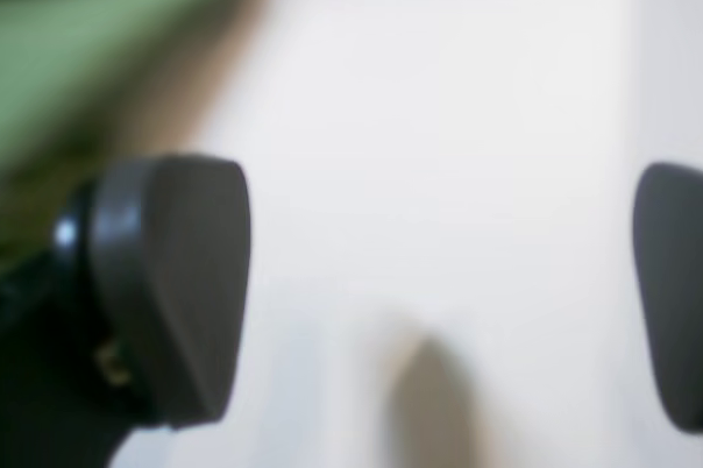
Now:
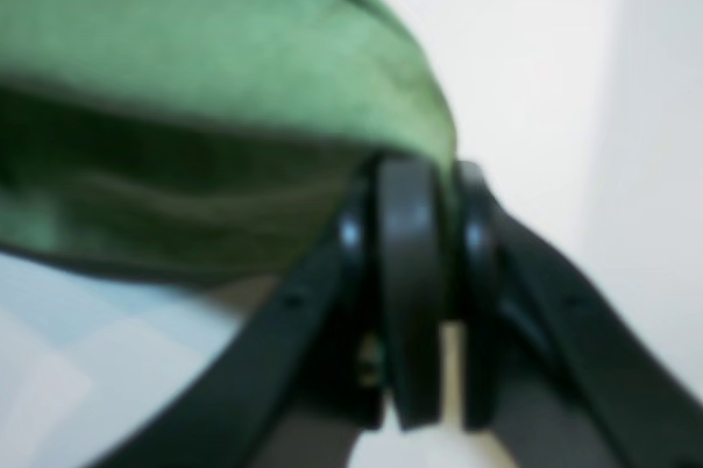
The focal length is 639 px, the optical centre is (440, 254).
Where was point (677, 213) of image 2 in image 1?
out of view
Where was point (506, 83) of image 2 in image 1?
[508, 155]
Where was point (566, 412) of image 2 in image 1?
on the gripper
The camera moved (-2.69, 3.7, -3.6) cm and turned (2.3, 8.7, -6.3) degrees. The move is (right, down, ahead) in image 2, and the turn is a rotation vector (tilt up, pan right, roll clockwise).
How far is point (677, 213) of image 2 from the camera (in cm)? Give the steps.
In image 1: out of view, so can't triangulate
Estimated depth ≈ 22.4 cm
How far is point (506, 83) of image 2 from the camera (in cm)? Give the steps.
In image 1: (508, 155)
Lens distortion: small
Without the rotation = (508, 155) rotated by (-2.3, -8.7, 6.3) degrees = (420, 184)
Parallax in y = 184 − 83 = 101 px
Pixels from centre = 184 − 254 = -70 px
Depth = (focal length × move down − pixels from centre × move ahead) ÷ parallax = (639 × 3.7 − (-70) × (-3.6)) ÷ 101 = (2364.3 − 252) ÷ 101 = 2112.3 ÷ 101 = 20.9 cm
